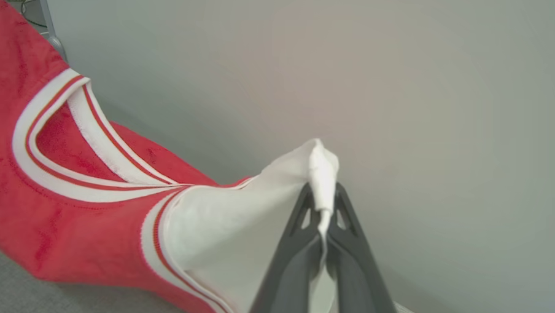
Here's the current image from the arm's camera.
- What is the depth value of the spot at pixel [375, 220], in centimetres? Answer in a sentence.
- The spot at pixel [375, 220] appears at a camera distance of 45.6cm.
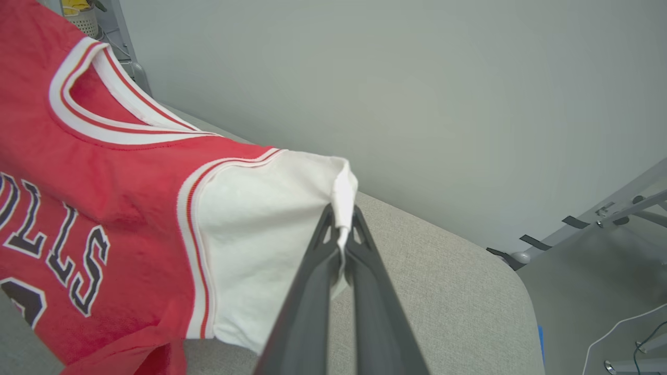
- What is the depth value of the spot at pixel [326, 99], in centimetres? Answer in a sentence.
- The spot at pixel [326, 99] appears at a camera distance of 55.5cm.
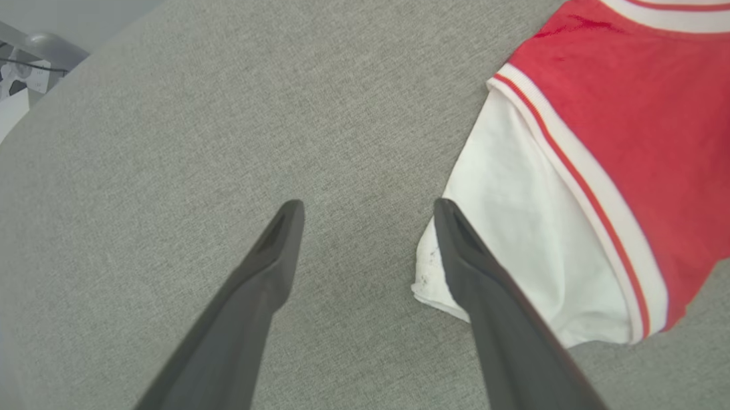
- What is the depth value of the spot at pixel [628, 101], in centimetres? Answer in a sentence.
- The spot at pixel [628, 101] appears at a camera distance of 16.3cm.
